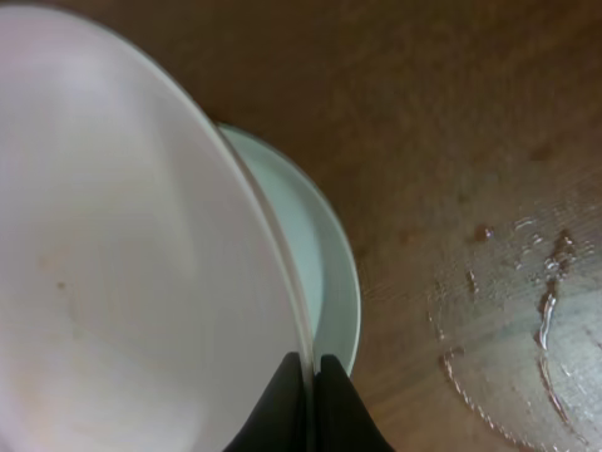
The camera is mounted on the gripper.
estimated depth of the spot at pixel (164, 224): 111mm
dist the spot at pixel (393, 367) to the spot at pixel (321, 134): 134mm
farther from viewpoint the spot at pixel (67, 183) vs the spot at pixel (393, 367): The spot at pixel (393, 367)
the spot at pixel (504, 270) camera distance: 217mm
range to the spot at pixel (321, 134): 219mm
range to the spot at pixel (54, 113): 114mm
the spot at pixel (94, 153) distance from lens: 113mm
